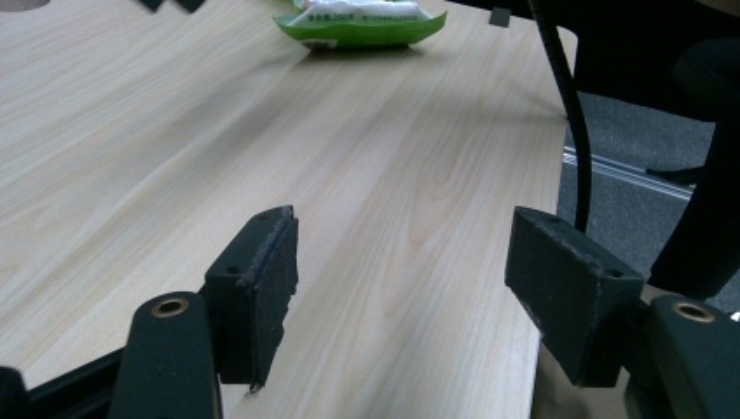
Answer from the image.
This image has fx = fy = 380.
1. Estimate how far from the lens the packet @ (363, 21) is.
307 millimeters
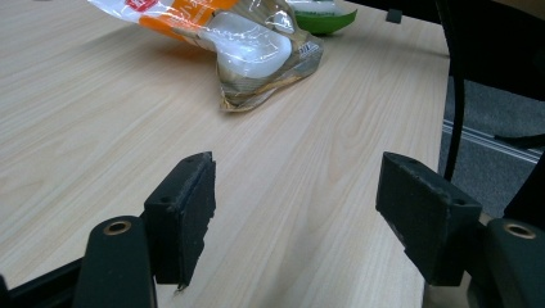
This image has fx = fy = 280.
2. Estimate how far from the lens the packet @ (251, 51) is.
246 millimeters
